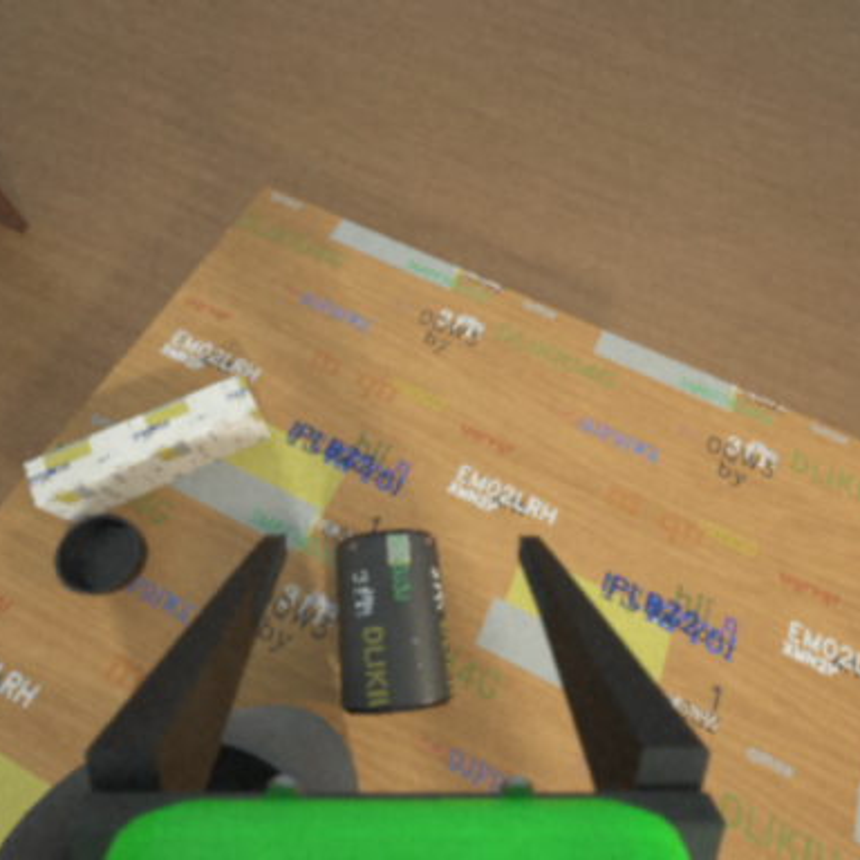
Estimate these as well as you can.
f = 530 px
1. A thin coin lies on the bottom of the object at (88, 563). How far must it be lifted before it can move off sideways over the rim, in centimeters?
2.2 centimeters.
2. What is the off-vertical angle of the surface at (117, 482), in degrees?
1°.
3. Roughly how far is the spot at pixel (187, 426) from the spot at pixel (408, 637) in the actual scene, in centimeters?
21.9 centimeters.
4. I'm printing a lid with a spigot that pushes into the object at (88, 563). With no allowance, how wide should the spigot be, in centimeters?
5.2 centimeters.
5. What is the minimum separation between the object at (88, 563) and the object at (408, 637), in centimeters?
14.3 centimeters.
